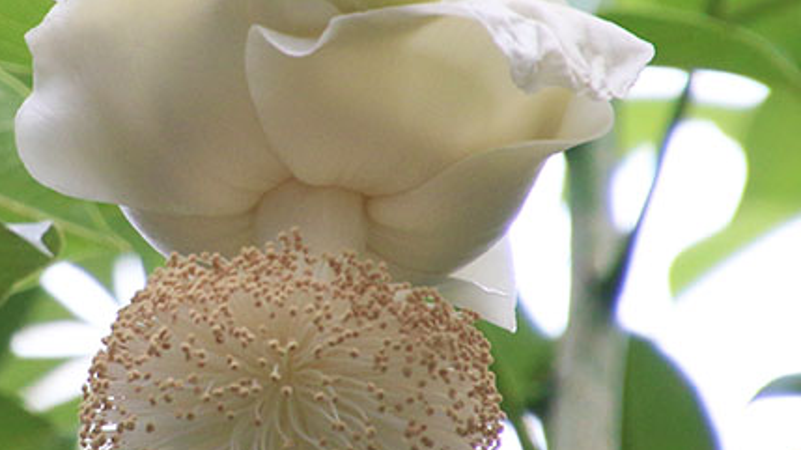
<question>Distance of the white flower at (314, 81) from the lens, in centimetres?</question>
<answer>51.5 cm</answer>
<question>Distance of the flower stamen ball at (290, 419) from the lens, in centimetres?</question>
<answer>54.6 cm</answer>
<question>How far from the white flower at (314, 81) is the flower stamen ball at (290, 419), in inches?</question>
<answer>2.9 in</answer>
